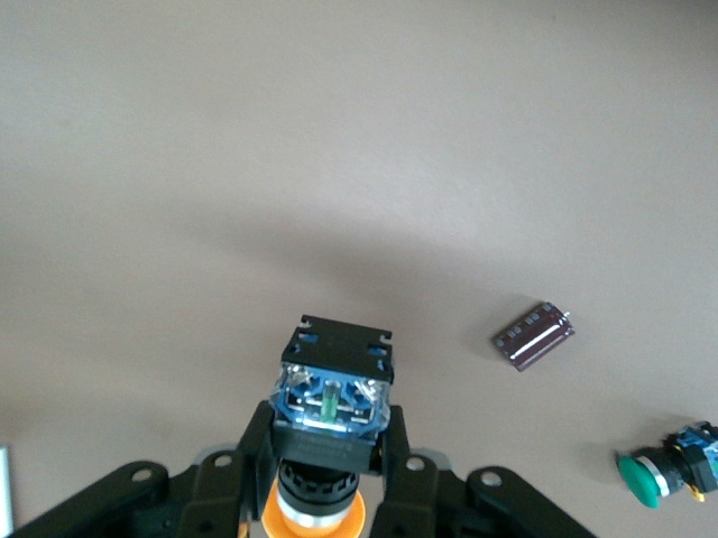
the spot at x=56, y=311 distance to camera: 37 cm
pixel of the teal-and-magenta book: Not in view
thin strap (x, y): No thin strap in this image
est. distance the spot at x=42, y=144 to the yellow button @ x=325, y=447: 37 cm
